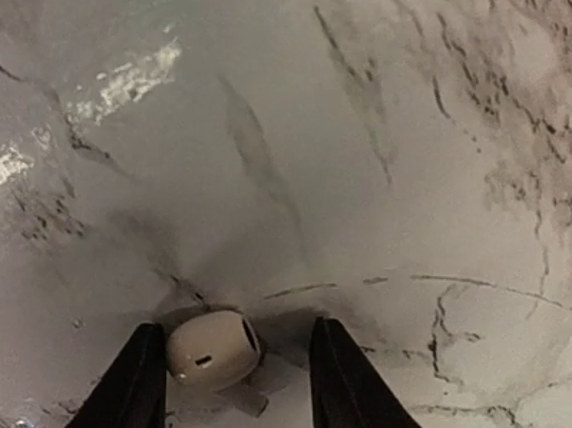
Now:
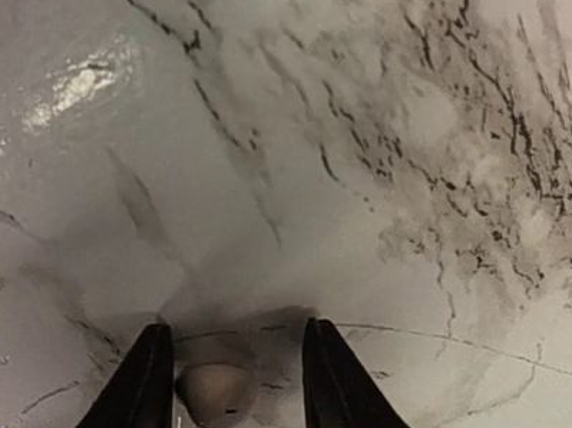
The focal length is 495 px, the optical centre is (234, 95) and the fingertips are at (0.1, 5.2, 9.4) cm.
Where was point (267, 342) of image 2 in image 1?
[366, 298]
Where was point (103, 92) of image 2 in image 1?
[220, 16]
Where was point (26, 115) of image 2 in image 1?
[133, 41]
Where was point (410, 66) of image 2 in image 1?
[516, 3]
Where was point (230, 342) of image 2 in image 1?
[328, 297]
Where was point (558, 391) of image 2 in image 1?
out of view
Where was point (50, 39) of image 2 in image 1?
out of view
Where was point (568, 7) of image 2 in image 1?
out of view
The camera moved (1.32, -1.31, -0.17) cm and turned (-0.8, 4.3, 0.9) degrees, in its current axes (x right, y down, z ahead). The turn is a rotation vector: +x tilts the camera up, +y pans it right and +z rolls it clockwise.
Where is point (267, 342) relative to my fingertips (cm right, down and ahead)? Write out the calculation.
Match in image 1: (366, 298)
Lens distortion: too large to triangulate
Estimated depth: about 9.5 cm
Right of the camera: about 0.7 cm
Down from the camera: about 5.2 cm
From the fingertips = (right, down, depth) - fingertips = (0.7, 5.2, 9.5) - (0.1, 5.2, 9.4) = (0.6, 0.0, 0.1) cm
Would the fingertips close on that exact spot? yes
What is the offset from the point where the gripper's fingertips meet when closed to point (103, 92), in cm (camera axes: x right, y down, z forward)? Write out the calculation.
Match in image 1: (220, 16)
Lens distortion: small
With the camera's turn undone = (220, 16) rotated by (0.8, -4.3, -0.9) degrees = (181, 9)
Parallax in y = 9 - 92 = -83 px
Pixels from centre = 9 - 95 = -86 px
Depth = (focal length * move down - pixels from centre * move ahead) / parallax = (495 * (-1.31) - (-86) * (-0.17)) / (-83) = (-648.45 - 14.62) / (-83) = -663.07 / (-83) = 8.0 cm
Right of the camera = (x - centre x) * depth / focal length = (103 - 234) * 8.0 / 495 = -2.1 cm
Down from the camera = (y - centre y) * depth / focal length = (92 - 95) * 8.0 / 495 = 0.0 cm
From the fingertips = (right, down, depth) - fingertips = (-2.1, 0.0, 8.0) - (0.1, 5.2, 9.4) = (-2.2, -5.2, -1.4) cm
Would the fingertips close on that exact spot? no
